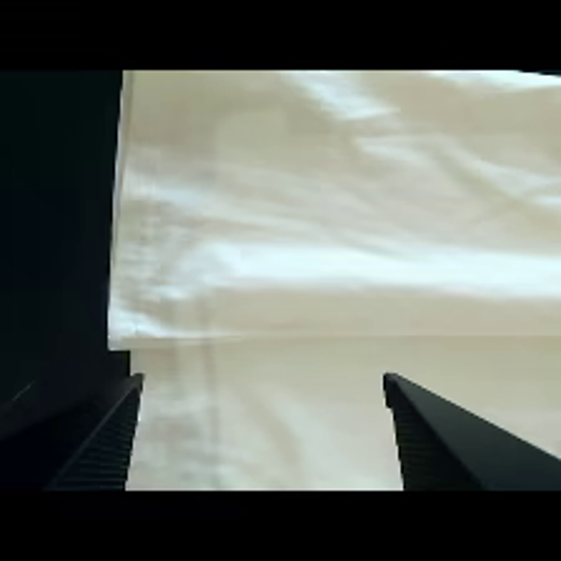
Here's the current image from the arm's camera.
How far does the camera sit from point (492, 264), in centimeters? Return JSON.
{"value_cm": 37.1}
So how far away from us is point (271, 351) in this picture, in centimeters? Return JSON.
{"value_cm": 36.2}
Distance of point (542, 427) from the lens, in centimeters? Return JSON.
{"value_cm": 38.4}
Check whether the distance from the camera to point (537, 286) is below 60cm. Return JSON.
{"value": true}
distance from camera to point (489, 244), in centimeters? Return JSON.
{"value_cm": 37.2}
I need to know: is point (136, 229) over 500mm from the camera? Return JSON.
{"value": false}
